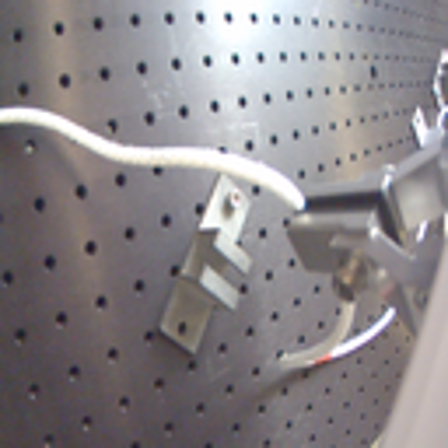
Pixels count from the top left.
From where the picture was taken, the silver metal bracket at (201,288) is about 219 millimetres away.
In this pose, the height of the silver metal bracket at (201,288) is 28 millimetres.
